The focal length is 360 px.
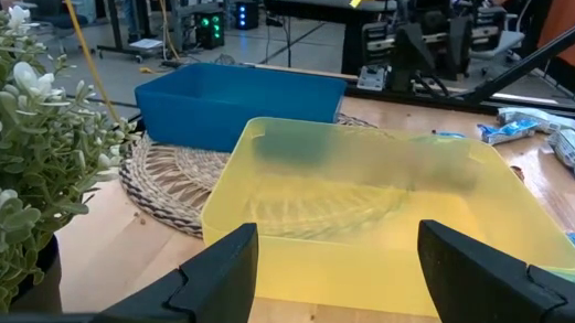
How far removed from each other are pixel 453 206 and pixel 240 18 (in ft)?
17.644

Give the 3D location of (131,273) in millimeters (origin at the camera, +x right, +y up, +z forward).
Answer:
(-125, -91, 289)

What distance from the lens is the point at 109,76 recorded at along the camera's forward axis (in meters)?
3.805

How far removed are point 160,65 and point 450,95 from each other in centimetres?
398.2

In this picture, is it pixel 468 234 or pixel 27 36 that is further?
pixel 468 234

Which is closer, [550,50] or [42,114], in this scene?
[42,114]

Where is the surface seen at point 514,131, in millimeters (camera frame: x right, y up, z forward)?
(365, 48, 554)

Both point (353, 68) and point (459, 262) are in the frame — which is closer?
point (459, 262)

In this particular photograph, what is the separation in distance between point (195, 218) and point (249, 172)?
0.074m

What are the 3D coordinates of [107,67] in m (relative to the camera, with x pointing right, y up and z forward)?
(-2.015, 1.052, 4.093)

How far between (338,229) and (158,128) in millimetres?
275

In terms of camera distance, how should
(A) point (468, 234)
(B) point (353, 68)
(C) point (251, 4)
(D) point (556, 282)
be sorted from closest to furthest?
1. (D) point (556, 282)
2. (A) point (468, 234)
3. (B) point (353, 68)
4. (C) point (251, 4)

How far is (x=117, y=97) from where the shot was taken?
3252 mm

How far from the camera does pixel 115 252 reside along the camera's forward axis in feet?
1.012

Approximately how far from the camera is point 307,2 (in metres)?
1.195

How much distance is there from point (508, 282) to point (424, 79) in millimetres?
751

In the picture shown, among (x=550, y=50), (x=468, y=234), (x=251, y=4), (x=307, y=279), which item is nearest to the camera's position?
(x=307, y=279)

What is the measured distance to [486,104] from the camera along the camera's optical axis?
26.70 inches

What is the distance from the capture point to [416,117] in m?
0.651

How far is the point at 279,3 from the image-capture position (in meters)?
1.262

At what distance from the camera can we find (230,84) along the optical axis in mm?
607

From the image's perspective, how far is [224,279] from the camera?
0.073 m

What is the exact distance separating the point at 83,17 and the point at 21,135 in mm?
5781
